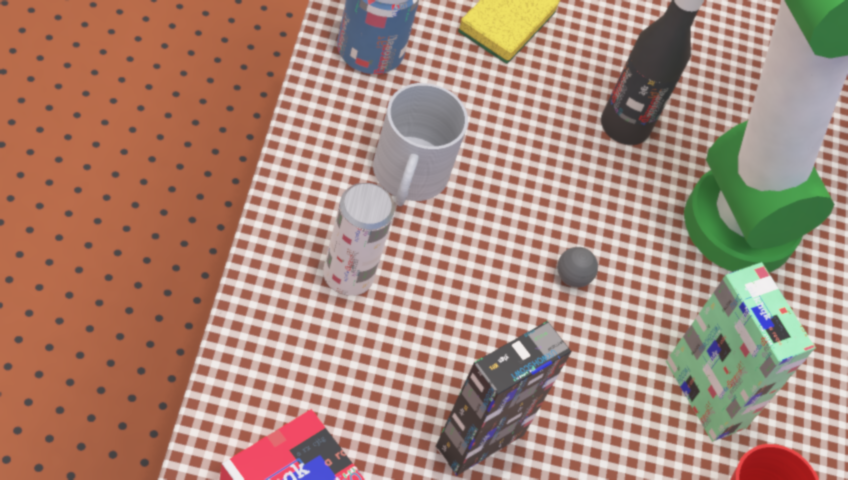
Going straight from the box at (x=739, y=351) to the sponge at (x=506, y=24) covers fifty-one centimetres.
Going straight from the ball at (x=577, y=266) to the can at (x=358, y=238) covers twenty-five centimetres.
Going straight from the spot at pixel (x=780, y=106) to the spot at pixel (x=470, y=450) covers forty-three centimetres.
Going straight from the spot at pixel (x=296, y=25) to the spot at pixel (x=726, y=252) covers one hundred eighteen centimetres.
Going straight from the spot at pixel (x=13, y=307) to the spot at pixel (x=842, y=232) covers one hundred twenty centimetres.
The ball at (x=577, y=266) is at a depth of one hundred fifty-two centimetres.
The spot at pixel (x=296, y=25) lies at roughly two hundred fifty-five centimetres from the camera.
